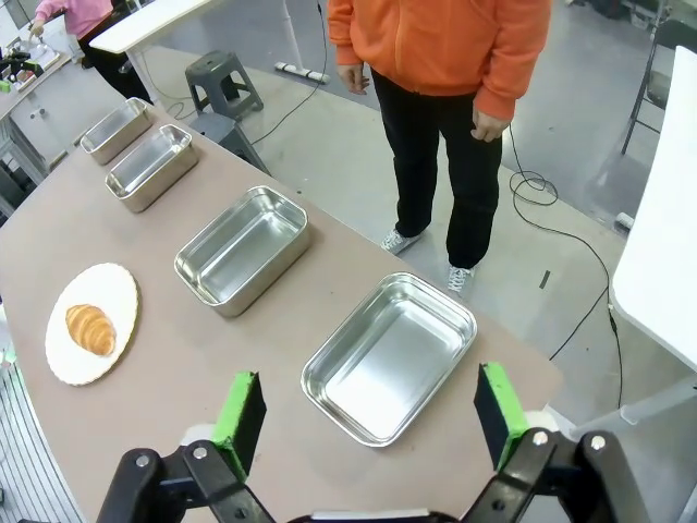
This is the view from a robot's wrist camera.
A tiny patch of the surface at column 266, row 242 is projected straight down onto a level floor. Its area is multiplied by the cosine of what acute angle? 1°
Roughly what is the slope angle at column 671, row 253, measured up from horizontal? 1°
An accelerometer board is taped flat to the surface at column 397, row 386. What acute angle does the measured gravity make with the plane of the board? 90°
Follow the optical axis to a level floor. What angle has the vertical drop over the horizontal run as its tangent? 57°
